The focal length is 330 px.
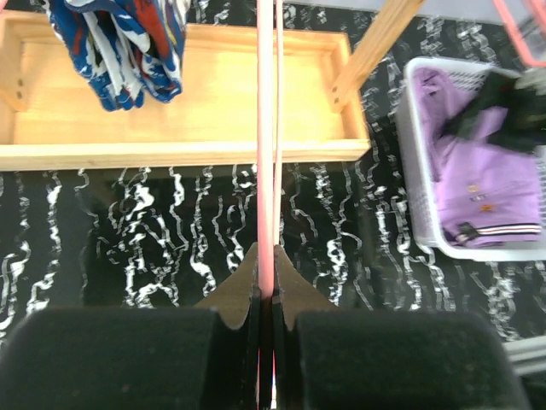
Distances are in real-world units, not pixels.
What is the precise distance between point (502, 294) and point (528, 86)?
0.370 m

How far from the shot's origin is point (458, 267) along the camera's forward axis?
591 millimetres

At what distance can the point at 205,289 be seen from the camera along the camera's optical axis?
0.492 meters

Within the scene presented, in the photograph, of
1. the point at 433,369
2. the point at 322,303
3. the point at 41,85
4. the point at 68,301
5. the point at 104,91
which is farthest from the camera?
the point at 41,85

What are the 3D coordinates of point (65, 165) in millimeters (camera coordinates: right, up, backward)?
(-307, 63, -484)

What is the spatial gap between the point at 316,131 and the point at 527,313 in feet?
1.650

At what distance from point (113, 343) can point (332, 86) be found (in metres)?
0.644

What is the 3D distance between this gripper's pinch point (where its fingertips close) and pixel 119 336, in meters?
0.118

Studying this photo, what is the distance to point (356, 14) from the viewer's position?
2.335 feet

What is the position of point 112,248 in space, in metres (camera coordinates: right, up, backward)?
(-0.235, -0.058, -0.480)

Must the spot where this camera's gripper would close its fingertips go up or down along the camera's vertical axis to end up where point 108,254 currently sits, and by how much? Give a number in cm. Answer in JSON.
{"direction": "down", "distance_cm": 4.8}

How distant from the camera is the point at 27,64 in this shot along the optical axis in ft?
1.712

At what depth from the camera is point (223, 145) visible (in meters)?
0.502

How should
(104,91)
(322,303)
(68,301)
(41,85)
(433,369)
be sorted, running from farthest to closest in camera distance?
(41,85) → (68,301) → (104,91) → (322,303) → (433,369)

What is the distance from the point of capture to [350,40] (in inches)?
27.07

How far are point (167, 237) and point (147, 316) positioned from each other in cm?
49.1

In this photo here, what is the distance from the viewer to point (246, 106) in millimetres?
584

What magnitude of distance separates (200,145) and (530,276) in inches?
25.25

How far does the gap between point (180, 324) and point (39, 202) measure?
0.554 m

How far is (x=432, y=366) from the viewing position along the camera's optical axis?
31 mm

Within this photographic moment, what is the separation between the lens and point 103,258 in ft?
1.555

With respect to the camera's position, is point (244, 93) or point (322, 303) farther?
point (244, 93)

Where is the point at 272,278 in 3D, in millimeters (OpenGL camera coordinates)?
(-1, -21, -101)

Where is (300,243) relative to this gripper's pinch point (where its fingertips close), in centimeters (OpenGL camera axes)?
(4.5, -3.7, -39.3)

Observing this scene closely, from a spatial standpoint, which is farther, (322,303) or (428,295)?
(428,295)

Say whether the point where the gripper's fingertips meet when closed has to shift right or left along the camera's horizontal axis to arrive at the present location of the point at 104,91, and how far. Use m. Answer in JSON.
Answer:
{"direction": "left", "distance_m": 0.192}

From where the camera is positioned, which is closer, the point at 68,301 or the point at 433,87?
the point at 68,301
